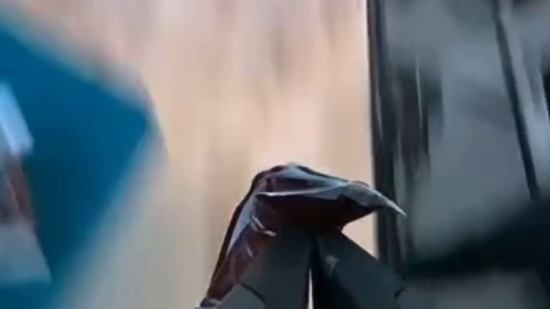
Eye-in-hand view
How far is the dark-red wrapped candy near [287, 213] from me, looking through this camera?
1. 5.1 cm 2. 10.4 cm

2

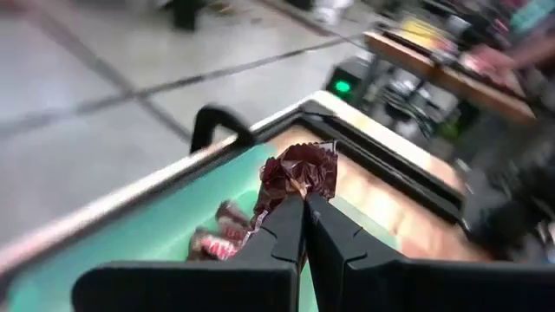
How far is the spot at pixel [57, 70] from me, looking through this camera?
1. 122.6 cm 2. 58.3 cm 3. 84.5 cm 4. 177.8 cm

4

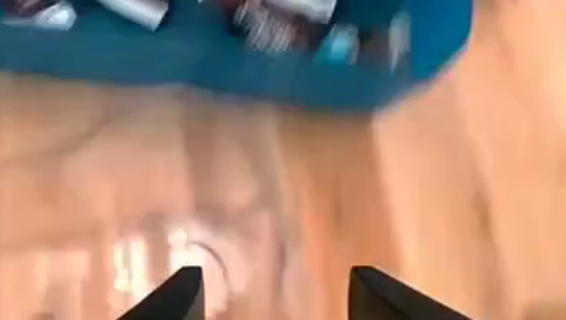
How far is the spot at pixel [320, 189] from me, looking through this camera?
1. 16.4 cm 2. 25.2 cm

2

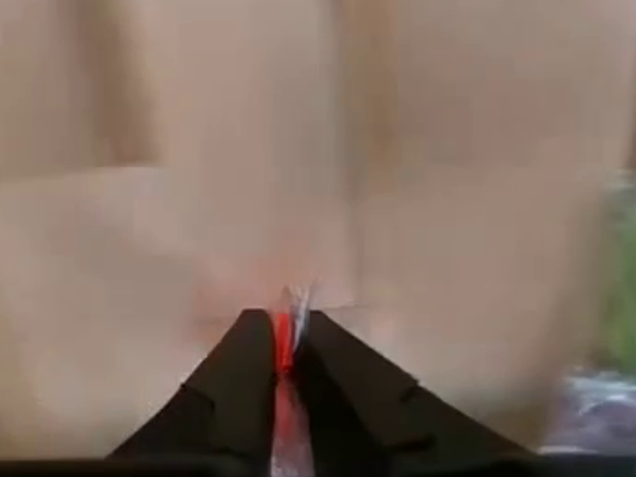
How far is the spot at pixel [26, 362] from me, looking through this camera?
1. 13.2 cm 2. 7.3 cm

1

